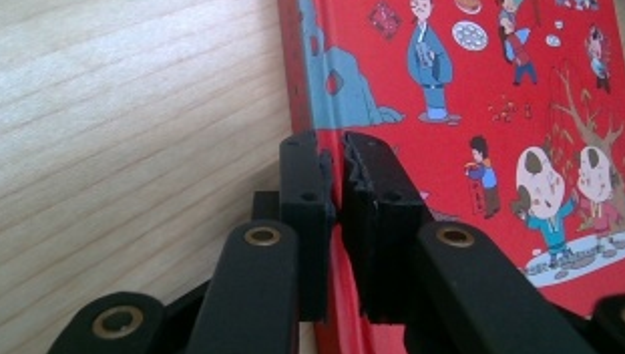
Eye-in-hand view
| the spot at column 201, row 125 distance from lens | 10.5 centimeters |
| the spot at column 543, row 85 depth value | 16.2 centimeters |
| proximity winner the spot at column 412, row 107 vs the spot at column 57, row 184 | The spot at column 57, row 184 |
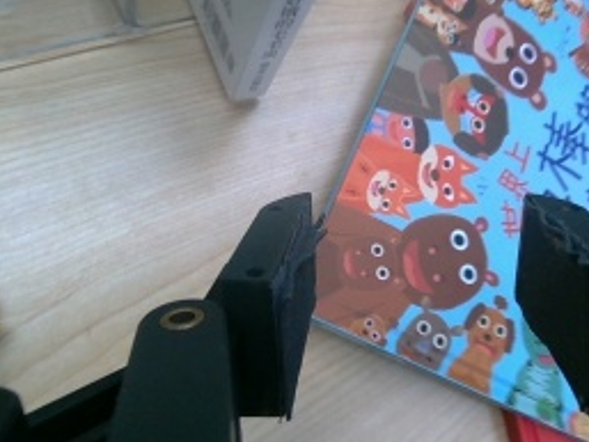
| the spot at column 420, row 72 distance from lens | 23.0 centimeters |
| the spot at column 234, row 21 depth value | 18.3 centimeters |
| proximity winner the spot at column 512, row 67 vs the spot at column 363, row 152 | The spot at column 363, row 152 |
